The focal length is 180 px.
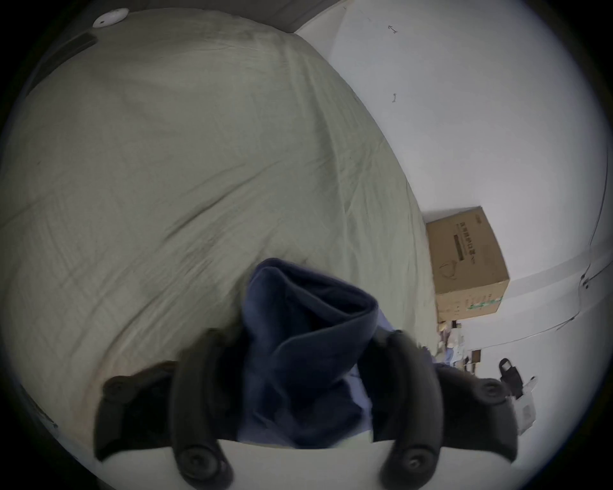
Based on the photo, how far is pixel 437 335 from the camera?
0.830 metres

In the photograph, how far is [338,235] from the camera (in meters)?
0.196

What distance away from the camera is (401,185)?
2.198ft

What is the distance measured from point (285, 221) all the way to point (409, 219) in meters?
0.588

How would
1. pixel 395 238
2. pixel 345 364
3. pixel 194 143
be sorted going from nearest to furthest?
pixel 345 364, pixel 194 143, pixel 395 238

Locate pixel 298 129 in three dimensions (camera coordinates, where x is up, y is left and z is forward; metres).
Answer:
(0.142, 0.010, 0.192)

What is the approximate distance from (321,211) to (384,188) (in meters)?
0.310

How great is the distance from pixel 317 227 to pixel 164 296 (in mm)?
136

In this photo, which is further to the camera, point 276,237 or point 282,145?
point 282,145

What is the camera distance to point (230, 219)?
0.109 meters

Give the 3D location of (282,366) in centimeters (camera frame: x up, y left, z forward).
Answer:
(-5.7, 1.2, 7.3)

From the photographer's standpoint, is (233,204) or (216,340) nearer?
(216,340)

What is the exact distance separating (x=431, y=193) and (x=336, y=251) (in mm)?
1220

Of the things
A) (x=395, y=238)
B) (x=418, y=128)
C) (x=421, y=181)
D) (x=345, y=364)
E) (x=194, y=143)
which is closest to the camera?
(x=345, y=364)

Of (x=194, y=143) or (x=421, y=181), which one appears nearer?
(x=194, y=143)

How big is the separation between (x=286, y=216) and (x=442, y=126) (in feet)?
3.654

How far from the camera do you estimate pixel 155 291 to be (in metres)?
0.068

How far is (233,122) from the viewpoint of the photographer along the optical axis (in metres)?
0.124

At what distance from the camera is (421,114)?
0.665 meters

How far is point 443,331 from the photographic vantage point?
104.4 centimetres

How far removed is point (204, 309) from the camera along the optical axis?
8.4 cm

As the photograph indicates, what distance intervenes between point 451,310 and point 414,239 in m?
0.844

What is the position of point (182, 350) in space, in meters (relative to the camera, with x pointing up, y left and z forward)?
(-0.054, 0.064, 0.069)
